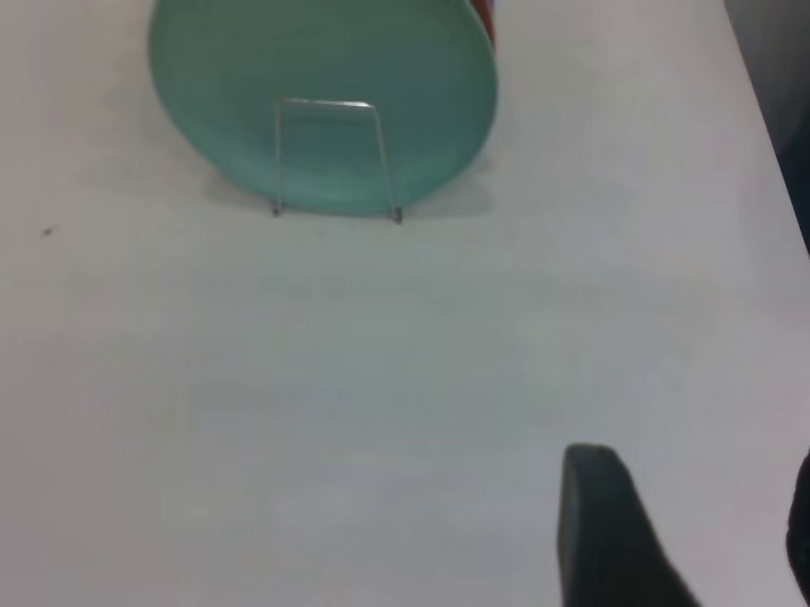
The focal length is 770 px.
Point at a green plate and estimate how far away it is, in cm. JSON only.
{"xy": [323, 63], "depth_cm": 49.0}
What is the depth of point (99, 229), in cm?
52.3
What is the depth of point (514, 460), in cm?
44.5
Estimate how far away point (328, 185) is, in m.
0.534
